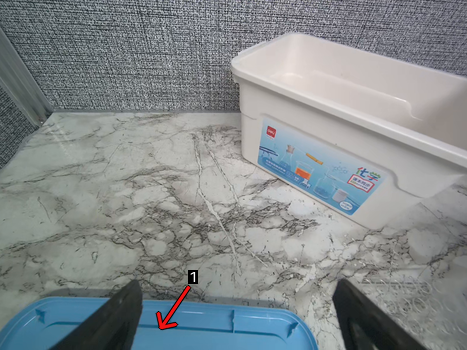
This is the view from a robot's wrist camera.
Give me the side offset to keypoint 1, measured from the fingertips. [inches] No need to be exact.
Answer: 3 left
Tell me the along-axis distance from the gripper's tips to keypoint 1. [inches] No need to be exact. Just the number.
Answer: 3
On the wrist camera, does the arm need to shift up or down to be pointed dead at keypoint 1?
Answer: down
